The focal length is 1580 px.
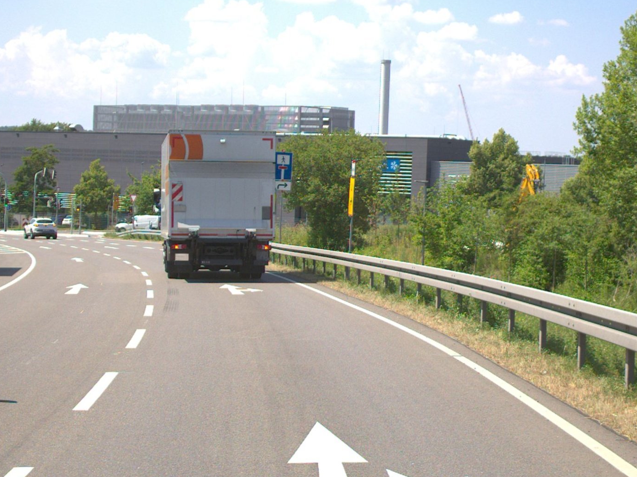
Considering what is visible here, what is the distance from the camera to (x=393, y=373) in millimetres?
15616

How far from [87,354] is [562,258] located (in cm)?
4508

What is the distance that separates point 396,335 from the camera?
20.4 meters

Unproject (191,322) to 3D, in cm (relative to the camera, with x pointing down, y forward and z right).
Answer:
(121, 2290, -183)

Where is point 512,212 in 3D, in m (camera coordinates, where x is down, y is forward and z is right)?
(-1.04, 64.84, 7.95)

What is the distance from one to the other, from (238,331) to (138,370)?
5.45 meters

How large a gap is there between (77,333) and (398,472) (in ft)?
37.6

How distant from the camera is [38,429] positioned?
11.4 meters

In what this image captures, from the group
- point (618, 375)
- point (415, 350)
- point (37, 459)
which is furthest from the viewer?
point (415, 350)

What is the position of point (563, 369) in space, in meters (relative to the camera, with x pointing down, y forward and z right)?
(1.31, 15.96, 2.47)

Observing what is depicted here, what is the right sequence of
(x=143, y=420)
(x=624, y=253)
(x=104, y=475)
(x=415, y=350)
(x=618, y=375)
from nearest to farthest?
(x=104, y=475) < (x=143, y=420) < (x=618, y=375) < (x=415, y=350) < (x=624, y=253)

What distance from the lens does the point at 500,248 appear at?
7099 cm

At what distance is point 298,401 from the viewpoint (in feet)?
43.6

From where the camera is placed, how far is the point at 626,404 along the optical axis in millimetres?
13044

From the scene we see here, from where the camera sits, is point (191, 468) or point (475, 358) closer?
point (191, 468)

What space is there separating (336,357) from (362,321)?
19.9 ft

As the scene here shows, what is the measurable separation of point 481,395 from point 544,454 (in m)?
3.51

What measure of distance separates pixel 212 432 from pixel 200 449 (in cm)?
74

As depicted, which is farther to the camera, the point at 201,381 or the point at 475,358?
the point at 475,358

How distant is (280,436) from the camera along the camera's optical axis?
36.6 ft

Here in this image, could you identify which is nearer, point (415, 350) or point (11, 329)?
point (415, 350)

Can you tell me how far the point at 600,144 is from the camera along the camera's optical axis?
1603 inches

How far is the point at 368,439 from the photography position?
10949mm
